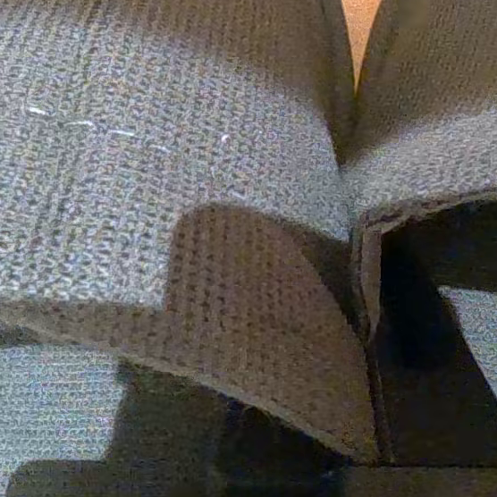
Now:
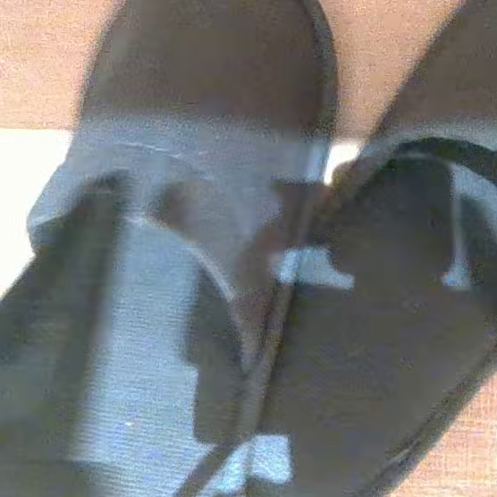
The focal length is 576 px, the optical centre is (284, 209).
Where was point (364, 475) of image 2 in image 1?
out of view
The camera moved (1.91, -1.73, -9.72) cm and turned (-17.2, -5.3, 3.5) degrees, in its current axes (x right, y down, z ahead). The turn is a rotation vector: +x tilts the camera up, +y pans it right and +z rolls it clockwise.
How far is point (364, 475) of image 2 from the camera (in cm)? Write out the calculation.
Match in image 1: out of view, so can't triangulate
Estimated depth ≈ 19.3 cm
